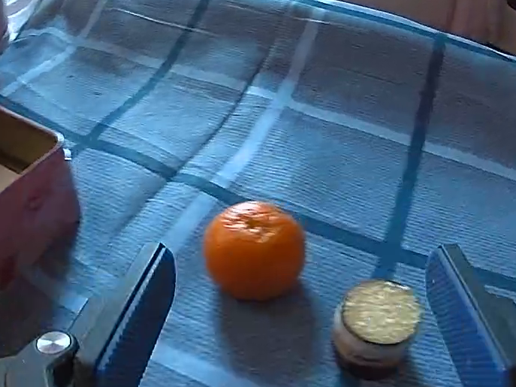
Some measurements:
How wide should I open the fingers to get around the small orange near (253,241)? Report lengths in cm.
Just about 4.5 centimetres.
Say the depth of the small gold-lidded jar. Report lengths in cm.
Depth: 17.1 centimetres.
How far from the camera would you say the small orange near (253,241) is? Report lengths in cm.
19.3 centimetres.
